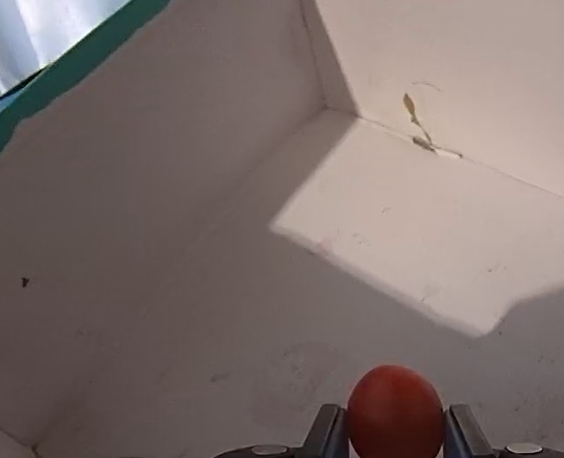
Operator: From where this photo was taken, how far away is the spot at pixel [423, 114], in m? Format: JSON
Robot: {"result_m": 0.261}
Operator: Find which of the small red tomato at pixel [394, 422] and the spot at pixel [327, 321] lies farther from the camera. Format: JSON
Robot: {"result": "spot at pixel [327, 321]"}
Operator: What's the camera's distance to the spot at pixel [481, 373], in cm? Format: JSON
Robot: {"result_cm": 20.6}
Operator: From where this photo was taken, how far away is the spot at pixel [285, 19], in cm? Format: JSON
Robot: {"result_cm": 25.6}
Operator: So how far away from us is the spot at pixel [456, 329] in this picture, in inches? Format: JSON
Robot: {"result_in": 8.6}
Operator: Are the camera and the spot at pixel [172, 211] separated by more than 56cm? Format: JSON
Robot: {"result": false}
